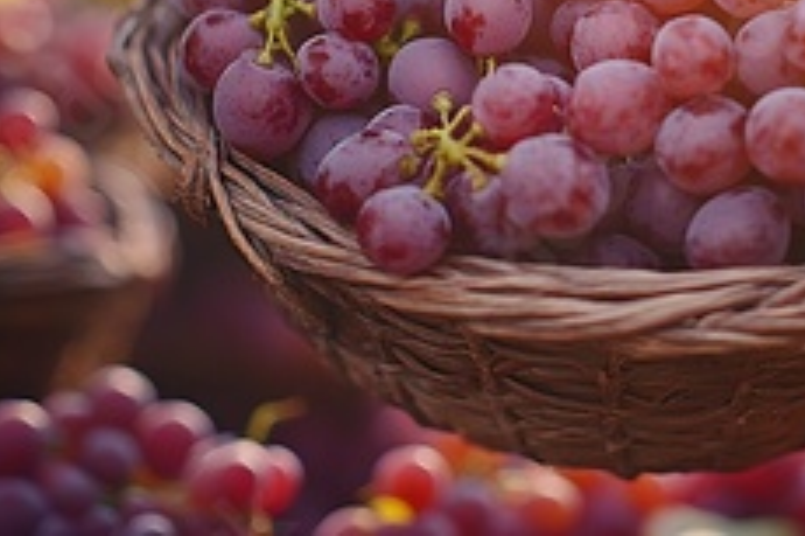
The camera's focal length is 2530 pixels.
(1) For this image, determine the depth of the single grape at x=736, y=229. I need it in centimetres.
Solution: Around 52.5 cm.
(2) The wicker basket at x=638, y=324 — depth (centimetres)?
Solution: Around 51.1 cm.
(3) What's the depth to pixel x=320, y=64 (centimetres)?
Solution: Around 55.8 cm.
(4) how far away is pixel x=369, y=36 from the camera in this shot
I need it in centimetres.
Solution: Around 56.8 cm.
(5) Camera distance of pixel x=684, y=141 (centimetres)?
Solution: Around 52.6 cm.
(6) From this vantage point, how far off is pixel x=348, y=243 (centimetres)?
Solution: Around 53.7 cm.
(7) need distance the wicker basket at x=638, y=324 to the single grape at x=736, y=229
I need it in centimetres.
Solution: Around 3.0 cm.
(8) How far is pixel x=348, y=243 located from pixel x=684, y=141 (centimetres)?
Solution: Around 7.6 cm.
